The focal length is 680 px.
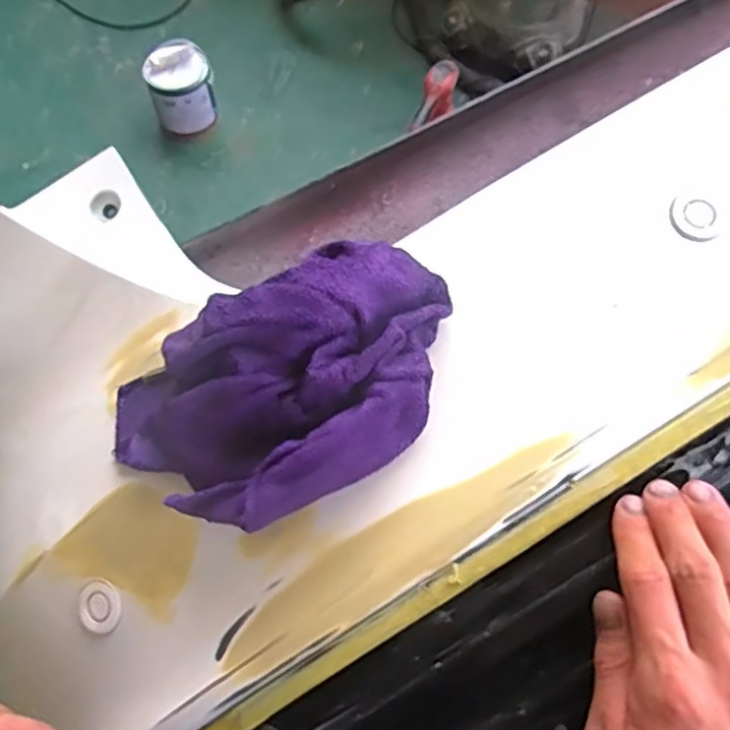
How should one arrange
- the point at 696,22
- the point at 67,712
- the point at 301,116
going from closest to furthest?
the point at 67,712, the point at 696,22, the point at 301,116

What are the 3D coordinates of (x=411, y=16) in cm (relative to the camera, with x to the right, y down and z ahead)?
(13.4, -100.0, 195.0)

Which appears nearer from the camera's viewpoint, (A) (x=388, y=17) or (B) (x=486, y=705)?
(B) (x=486, y=705)

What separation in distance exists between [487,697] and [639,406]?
163 mm

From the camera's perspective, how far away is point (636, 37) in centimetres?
70.2

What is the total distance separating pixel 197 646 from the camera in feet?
1.23

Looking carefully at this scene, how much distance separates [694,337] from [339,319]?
0.19 meters

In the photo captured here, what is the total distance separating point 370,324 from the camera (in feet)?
1.16

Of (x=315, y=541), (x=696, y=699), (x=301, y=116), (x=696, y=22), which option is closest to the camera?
(x=696, y=699)

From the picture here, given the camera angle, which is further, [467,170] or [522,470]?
[467,170]

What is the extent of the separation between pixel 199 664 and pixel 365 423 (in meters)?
0.16

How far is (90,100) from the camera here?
1.84 m

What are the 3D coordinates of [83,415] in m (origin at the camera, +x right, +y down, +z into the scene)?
(-0.206, 0.037, 0.497)

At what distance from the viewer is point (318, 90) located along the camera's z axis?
187.0 cm

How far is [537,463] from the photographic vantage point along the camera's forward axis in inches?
13.66

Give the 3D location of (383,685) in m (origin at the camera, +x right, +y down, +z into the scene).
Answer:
(0.009, 0.159, 0.338)

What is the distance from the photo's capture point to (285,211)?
23.40 inches

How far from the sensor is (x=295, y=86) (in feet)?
6.14

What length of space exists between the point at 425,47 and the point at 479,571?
1.80 m

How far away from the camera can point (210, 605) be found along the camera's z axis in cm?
37.7

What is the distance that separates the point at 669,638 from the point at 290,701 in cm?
18.7

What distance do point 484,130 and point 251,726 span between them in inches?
21.25

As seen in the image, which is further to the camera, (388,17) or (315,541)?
(388,17)
